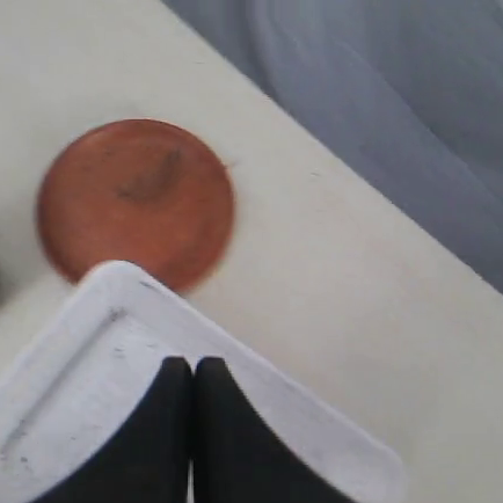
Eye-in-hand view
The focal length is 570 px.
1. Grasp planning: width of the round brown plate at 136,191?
145 mm.
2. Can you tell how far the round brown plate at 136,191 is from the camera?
433 mm.
